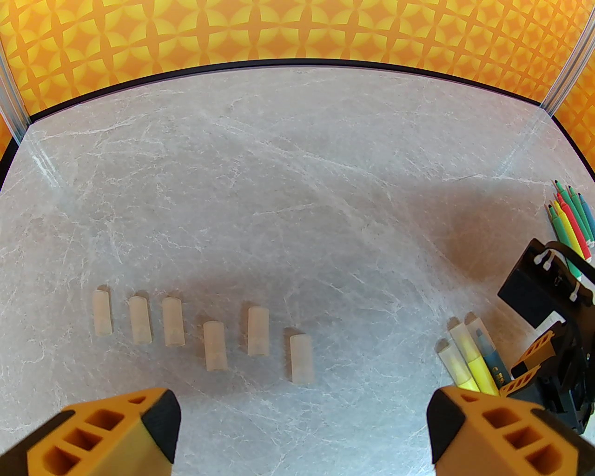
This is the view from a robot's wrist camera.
**Where along the depth axis is the point at (117,370), counting from the camera? (Unit: m) Roughly is fine. Tell me briefly.**
Roughly 0.20 meters from the viewpoint.

**Where along the depth axis is the point at (215,384), counting from the camera? (Unit: m) Roughly is fine. Tell me briefly.**
Roughly 0.21 meters from the viewpoint.

**Where along the depth axis is the point at (75,78), counting from the camera? (Unit: m) Roughly is fine. Tell me briefly.**
Roughly 0.34 meters from the viewpoint.

**Where along the depth axis is the point at (105,353), counting from the camera? (Unit: m) Roughly is fine. Tell me briefly.**
Roughly 0.20 meters from the viewpoint.

**Where along the depth axis is the point at (165,45), counting from the camera? (Unit: m) Roughly is fine. Tell me briefly.**
Roughly 0.35 meters from the viewpoint.

**Where along the depth axis is the point at (133,175), counting from the camera? (Unit: m) Roughly is fine. Tell me briefly.**
Roughly 0.29 meters from the viewpoint.

**How far is it from the point at (117,370) over to the point at (133,175)? (Unit: m) Roughly is fine. Tell me briefly.**
Approximately 0.20 meters.

**Guess how far the point at (396,293) is from the lens. (Unit: m) Roughly is fine. Tell me briefly.**
Depth: 0.26 meters.

